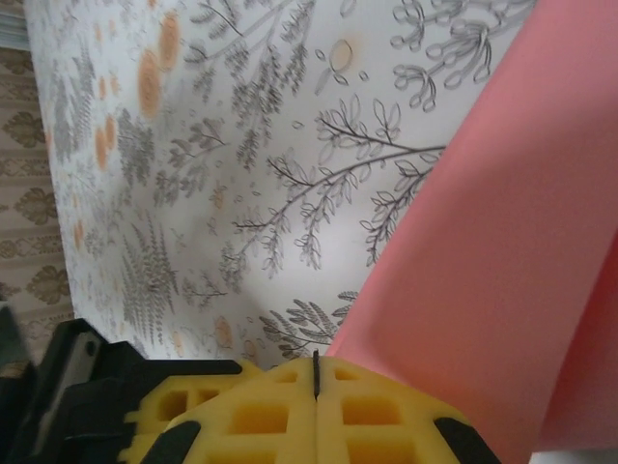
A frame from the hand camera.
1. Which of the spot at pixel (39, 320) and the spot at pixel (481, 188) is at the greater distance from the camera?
spot at pixel (39, 320)
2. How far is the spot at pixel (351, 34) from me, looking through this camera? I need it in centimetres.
10.9
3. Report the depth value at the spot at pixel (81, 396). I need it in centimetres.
12.4
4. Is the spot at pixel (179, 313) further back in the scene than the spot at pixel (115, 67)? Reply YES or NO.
NO.
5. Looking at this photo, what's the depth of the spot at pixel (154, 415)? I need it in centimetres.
12.1
